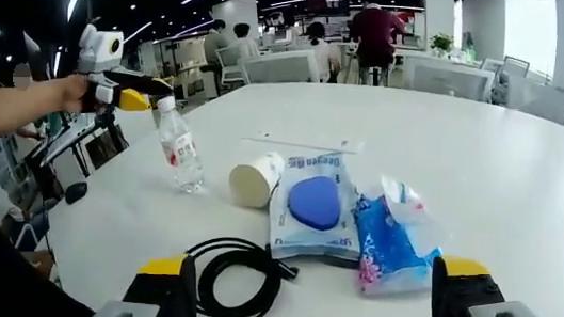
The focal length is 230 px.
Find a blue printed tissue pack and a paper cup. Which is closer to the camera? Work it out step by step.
Blue printed tissue pack: at (400, 237), depth ≈ 22.5 cm
Paper cup: at (253, 180), depth ≈ 32.8 cm
Comparison: 22.5 < 32.8
Closer to the camera: blue printed tissue pack
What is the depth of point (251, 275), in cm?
24.1
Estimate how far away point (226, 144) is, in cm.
56.0
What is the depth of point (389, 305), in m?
0.194
